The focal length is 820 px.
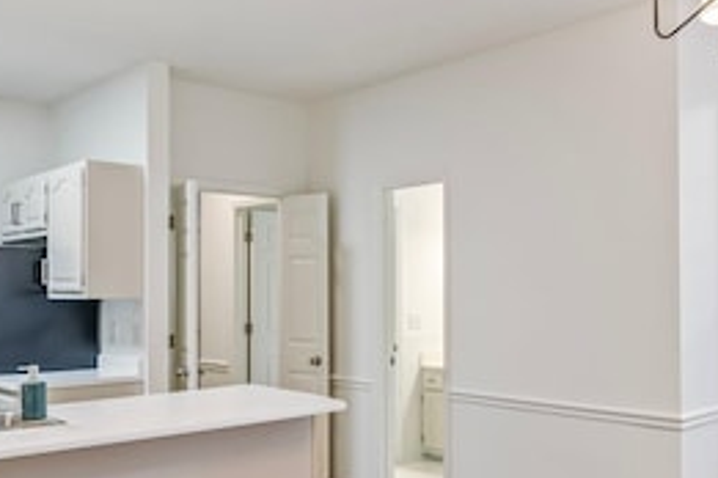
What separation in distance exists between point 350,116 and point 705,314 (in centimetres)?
285

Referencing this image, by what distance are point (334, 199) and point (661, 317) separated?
2712 millimetres

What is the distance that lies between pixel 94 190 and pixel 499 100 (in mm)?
2286

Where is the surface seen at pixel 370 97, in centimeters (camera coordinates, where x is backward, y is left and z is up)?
(-549, -11, 92)

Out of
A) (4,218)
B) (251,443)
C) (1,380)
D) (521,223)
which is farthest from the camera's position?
(4,218)

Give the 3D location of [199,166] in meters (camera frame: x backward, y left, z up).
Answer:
(-5.59, 0.95, 0.45)

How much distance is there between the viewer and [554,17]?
157 inches

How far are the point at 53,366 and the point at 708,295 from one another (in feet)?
12.9

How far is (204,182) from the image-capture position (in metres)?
5.62

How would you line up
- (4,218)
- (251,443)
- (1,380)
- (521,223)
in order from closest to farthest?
(251,443)
(521,223)
(1,380)
(4,218)

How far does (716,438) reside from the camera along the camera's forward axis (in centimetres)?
370

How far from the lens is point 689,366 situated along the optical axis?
355cm

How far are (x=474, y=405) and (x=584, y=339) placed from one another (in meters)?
0.88

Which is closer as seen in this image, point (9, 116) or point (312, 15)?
point (312, 15)

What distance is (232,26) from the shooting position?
444 cm

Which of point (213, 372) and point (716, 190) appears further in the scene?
point (213, 372)

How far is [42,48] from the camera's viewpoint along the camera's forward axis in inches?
195

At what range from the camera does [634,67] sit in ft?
12.4

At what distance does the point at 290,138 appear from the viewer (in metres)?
5.99

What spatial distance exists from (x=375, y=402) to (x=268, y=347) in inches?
37.8

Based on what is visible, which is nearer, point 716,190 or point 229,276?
point 716,190

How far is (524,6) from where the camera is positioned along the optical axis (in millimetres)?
3873

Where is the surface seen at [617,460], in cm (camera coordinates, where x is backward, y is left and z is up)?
(-376, -125, -107)
